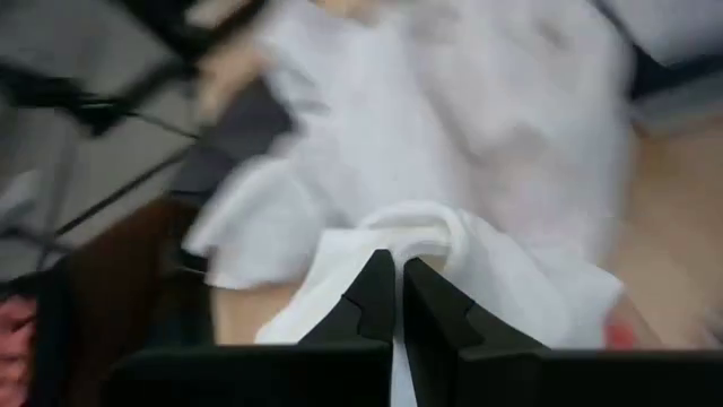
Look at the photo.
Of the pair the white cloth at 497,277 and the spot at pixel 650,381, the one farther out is the white cloth at 497,277.
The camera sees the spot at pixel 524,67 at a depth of 25.3 centimeters.
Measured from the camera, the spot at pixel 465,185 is 24.3 centimeters away.
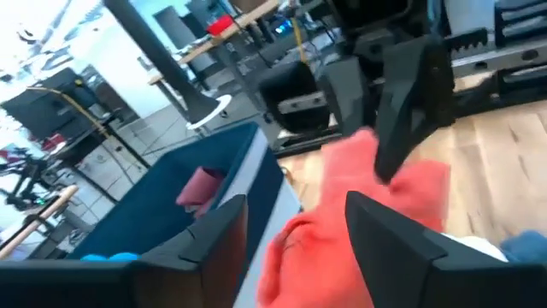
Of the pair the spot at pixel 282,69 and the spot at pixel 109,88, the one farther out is the spot at pixel 109,88.
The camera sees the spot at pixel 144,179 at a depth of 52.2 centimeters.
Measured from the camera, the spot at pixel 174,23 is 386.3 centimeters away.
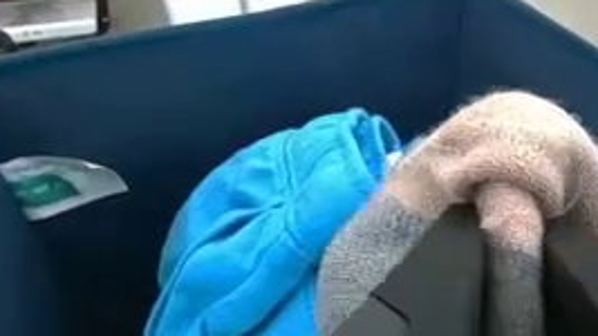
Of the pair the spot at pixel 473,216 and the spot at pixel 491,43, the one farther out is the spot at pixel 491,43.
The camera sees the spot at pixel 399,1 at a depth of 36.6 centimeters.
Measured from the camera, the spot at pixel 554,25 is 32.8 centimeters away.
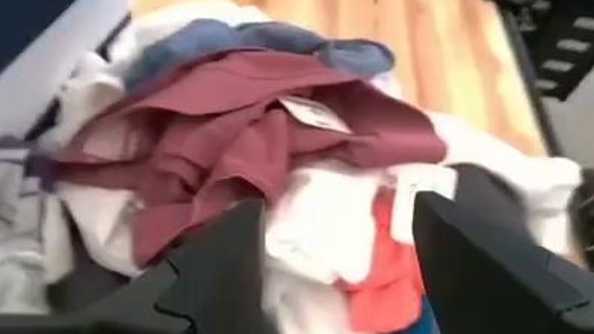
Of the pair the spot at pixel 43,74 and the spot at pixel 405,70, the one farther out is the spot at pixel 405,70.
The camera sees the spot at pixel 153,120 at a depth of 32.6 centimeters.
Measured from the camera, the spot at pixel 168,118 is 32.4 centimeters away.
